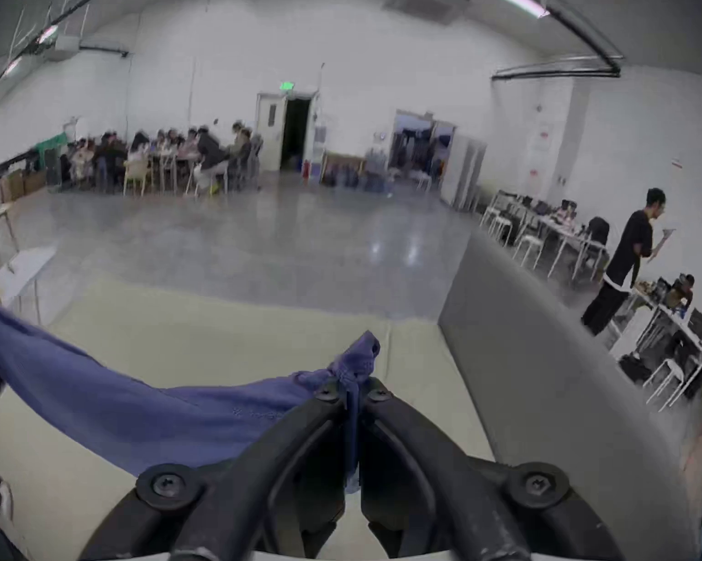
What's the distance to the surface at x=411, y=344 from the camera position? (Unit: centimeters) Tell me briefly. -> The surface at x=411, y=344 lies at roughly 112.6 cm from the camera.
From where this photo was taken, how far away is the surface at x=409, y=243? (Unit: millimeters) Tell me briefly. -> Along the camera's viewing axis, the surface at x=409, y=243 is 3571 mm out.
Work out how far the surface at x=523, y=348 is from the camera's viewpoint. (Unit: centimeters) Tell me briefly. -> The distance between the lens and the surface at x=523, y=348 is 66.2 cm.
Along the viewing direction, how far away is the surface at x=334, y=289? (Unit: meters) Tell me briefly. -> The depth of the surface at x=334, y=289 is 2.345 m.
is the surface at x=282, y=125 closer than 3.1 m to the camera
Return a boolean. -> false
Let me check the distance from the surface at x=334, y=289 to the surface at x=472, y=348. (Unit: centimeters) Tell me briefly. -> The surface at x=334, y=289 and the surface at x=472, y=348 sit about 155.3 cm from each other.
